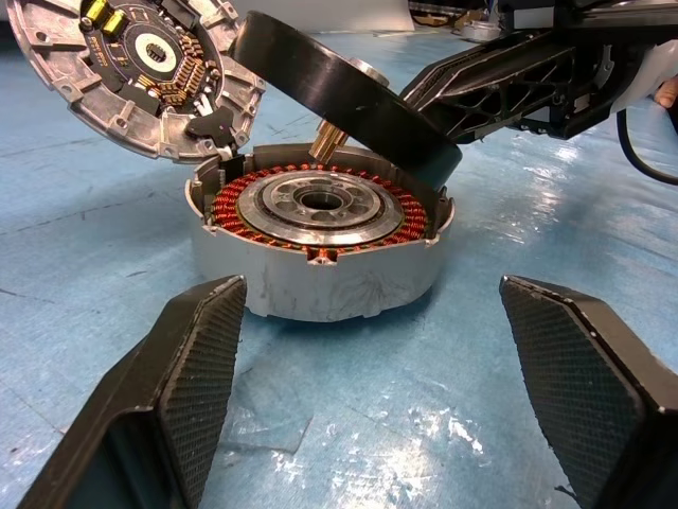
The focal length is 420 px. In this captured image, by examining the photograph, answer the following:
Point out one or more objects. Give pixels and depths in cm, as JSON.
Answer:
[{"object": "motor housing", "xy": [318, 248], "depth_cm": 13.1}]

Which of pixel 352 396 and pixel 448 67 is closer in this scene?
pixel 352 396

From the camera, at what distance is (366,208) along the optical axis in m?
0.156

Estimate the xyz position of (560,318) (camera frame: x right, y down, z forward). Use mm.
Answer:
(42, 11, 79)

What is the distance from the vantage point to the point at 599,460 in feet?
0.218

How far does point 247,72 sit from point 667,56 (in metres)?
0.173

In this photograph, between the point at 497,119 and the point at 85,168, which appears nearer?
the point at 497,119

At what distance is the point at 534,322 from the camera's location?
90mm

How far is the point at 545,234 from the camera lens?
21.2 centimetres

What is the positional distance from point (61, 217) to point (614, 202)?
1.000 ft

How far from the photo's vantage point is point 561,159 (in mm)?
317

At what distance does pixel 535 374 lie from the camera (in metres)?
0.090

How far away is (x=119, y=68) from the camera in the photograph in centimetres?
15.0

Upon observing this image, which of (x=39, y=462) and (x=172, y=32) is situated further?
(x=172, y=32)

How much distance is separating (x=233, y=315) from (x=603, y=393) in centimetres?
7.6

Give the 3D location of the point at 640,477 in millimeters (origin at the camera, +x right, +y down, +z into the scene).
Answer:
(44, 32, 61)

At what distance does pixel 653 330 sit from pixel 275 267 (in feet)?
0.476

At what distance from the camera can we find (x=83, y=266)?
0.153 meters
